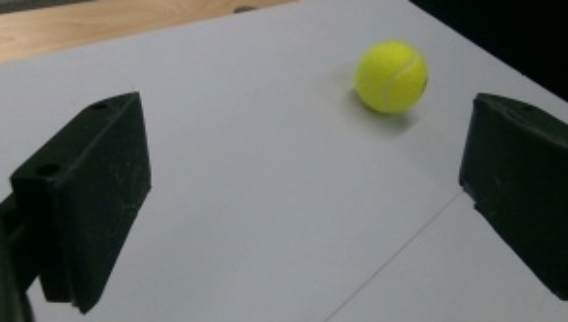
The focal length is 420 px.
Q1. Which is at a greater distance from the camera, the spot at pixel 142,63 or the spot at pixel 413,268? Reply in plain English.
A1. I think the spot at pixel 142,63.

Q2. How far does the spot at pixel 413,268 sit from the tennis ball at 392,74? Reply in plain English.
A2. It comes to 16.7 centimetres.

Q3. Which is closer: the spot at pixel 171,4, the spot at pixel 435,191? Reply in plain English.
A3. The spot at pixel 435,191 is closer to the camera.

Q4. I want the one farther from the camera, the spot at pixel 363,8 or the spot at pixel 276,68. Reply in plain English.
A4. The spot at pixel 363,8 is the more distant one.

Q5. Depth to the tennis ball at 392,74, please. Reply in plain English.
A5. Maybe 36.7 centimetres.

